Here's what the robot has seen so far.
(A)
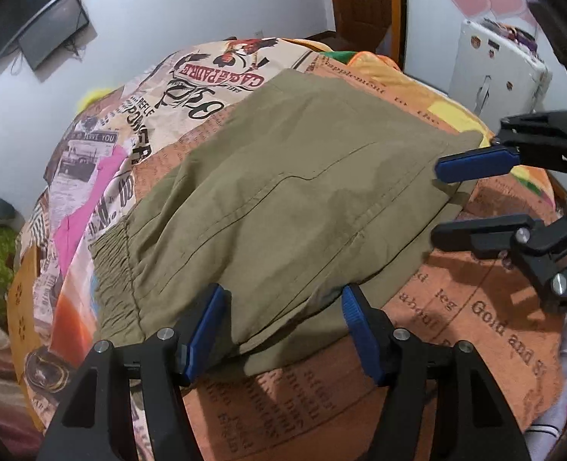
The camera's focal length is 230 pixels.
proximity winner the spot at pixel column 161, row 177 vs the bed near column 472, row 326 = The bed near column 472, row 326.
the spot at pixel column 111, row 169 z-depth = 312 millimetres.
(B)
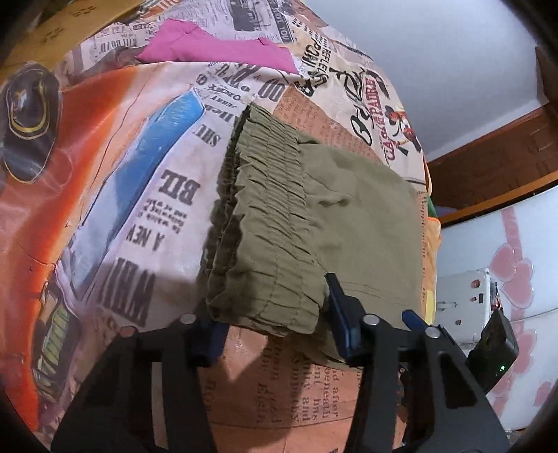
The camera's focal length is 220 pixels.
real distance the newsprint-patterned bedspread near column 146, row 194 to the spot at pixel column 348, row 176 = 204 millimetres.
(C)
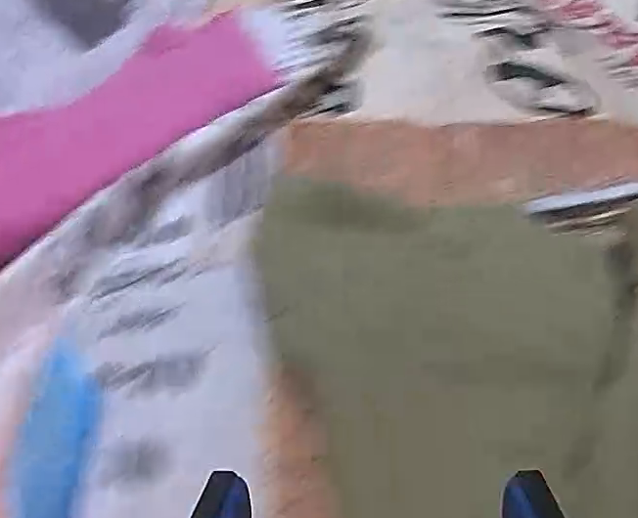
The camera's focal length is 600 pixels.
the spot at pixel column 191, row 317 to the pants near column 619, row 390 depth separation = 68 millimetres.
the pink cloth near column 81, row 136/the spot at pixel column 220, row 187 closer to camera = The spot at pixel column 220, row 187.
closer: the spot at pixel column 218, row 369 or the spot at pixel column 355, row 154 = The spot at pixel column 218, row 369.
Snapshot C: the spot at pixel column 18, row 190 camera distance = 324 millimetres.
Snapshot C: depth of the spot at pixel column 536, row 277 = 214 millimetres.
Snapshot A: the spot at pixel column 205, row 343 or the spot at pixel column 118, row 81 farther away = The spot at pixel column 118, row 81.
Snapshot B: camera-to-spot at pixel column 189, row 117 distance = 166 millimetres.
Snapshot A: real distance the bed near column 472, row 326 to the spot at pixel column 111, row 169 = 481 millimetres.
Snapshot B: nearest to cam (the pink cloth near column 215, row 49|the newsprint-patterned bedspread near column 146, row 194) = The newsprint-patterned bedspread.
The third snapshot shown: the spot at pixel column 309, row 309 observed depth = 204 millimetres.
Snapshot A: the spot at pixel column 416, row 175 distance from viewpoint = 143 millimetres.
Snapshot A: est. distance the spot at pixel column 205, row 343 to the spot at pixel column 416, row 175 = 162 millimetres.
